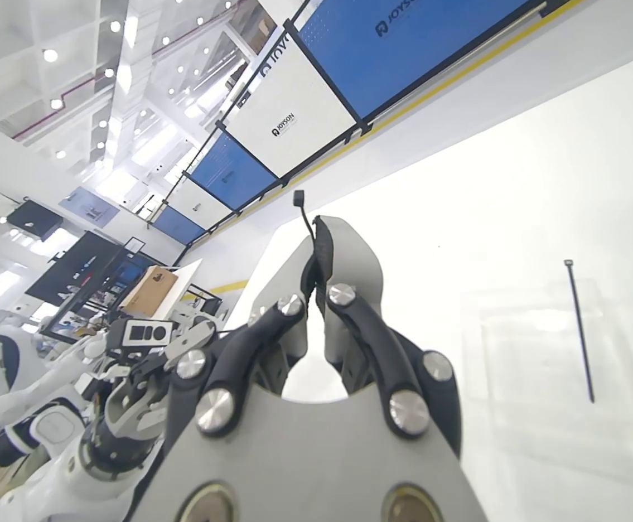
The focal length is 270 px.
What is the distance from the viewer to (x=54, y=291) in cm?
363.9

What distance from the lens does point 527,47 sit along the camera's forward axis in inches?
50.91

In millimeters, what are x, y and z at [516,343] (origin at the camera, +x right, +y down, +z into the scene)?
(182, 73, 229)

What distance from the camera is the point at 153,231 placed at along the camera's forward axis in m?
4.550

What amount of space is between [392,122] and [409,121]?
8.48 inches

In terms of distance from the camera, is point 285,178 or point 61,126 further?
point 61,126

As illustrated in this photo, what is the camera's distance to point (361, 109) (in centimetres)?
218.0

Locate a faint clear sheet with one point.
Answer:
(508, 360)

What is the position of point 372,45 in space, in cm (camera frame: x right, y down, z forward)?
(44.1, -164.4, 176.9)

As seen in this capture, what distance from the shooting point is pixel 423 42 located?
5.492 feet

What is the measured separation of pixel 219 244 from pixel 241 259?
1.063 m

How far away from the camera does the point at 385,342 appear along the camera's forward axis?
0.241 feet

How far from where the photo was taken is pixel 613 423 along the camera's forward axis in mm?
170

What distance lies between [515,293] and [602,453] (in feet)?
0.407

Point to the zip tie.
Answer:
(303, 211)

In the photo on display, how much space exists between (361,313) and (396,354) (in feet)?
0.052

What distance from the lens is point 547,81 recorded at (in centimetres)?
109.0

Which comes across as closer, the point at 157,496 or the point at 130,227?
the point at 157,496
